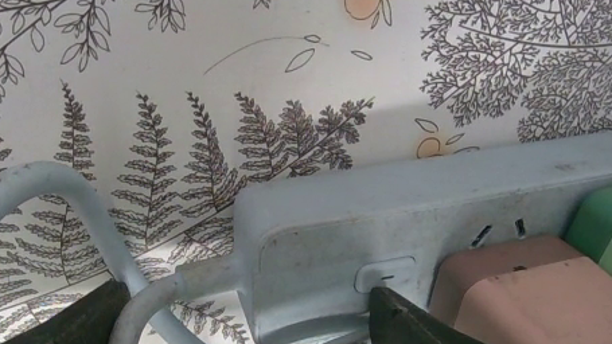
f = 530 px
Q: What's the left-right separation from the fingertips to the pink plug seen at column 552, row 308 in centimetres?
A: From here, 7.5 cm right.
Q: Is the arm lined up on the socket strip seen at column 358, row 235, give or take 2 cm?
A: no
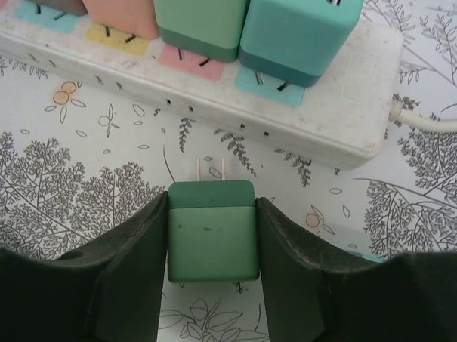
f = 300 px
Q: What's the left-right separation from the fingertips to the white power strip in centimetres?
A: From here, 5.6 cm right.
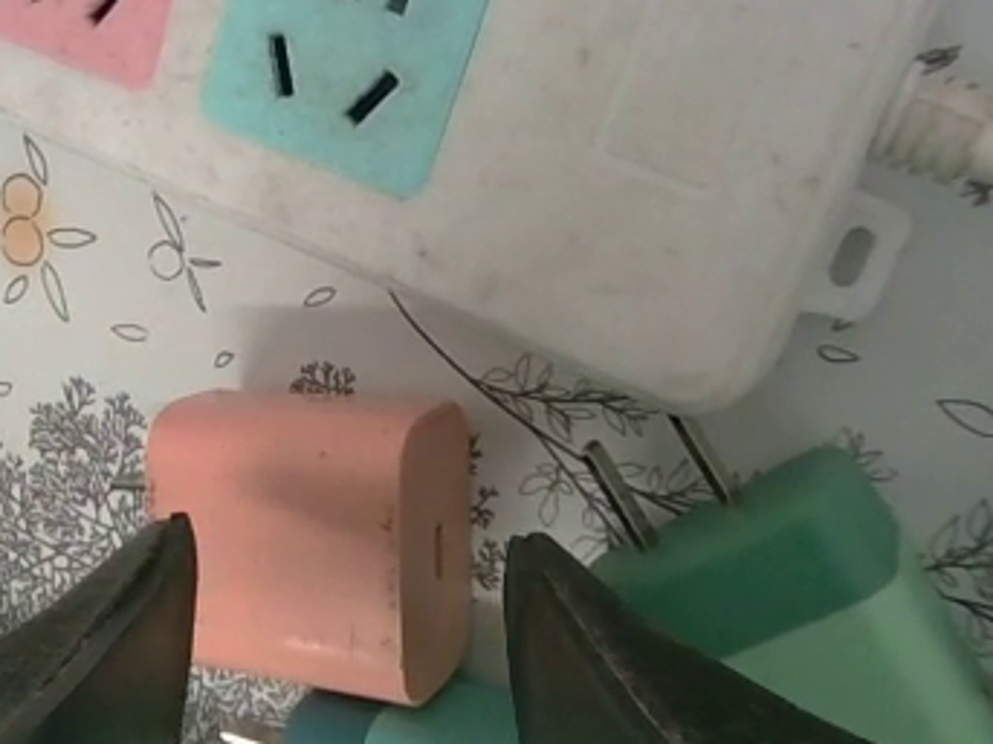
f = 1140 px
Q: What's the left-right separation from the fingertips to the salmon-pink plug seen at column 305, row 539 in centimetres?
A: From here, 0.6 cm left.
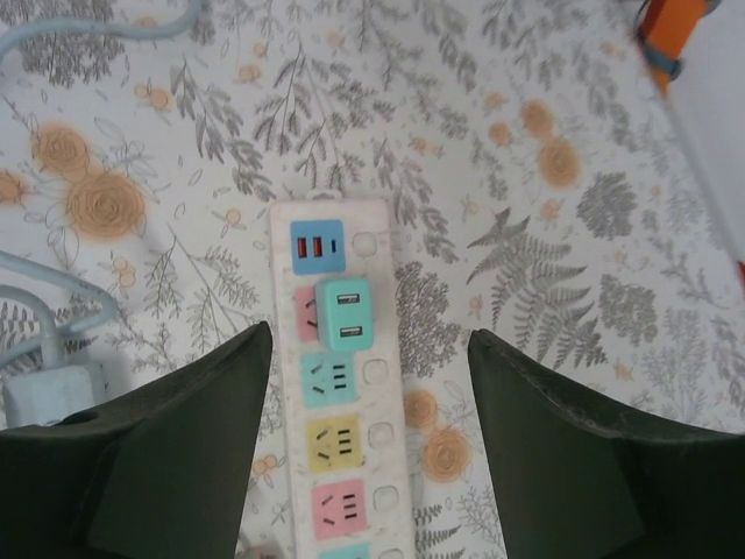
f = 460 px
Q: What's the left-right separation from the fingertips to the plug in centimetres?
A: From here, 1.5 cm left.
